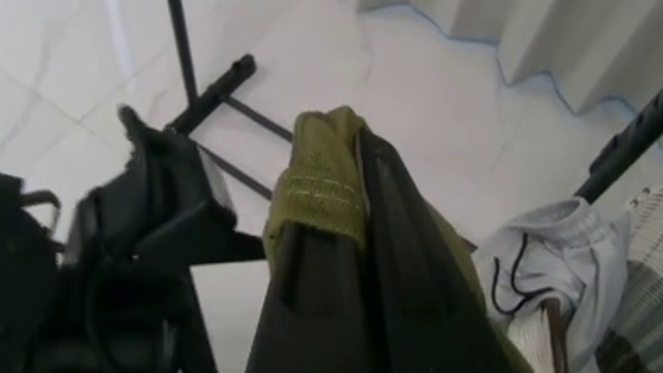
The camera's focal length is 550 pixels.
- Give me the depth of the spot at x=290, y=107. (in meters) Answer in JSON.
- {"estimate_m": 1.26}
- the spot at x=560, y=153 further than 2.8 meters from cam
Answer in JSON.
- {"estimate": false}
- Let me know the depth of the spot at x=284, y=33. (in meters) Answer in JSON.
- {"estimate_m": 1.38}
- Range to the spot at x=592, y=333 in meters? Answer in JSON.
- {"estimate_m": 0.61}
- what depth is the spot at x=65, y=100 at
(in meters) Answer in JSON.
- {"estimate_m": 1.20}
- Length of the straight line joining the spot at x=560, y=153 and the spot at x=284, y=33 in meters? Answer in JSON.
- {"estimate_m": 0.72}
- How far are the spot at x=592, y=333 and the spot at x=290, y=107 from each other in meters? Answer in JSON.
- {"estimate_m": 0.83}
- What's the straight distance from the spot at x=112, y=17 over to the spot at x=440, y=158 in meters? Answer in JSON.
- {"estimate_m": 0.88}
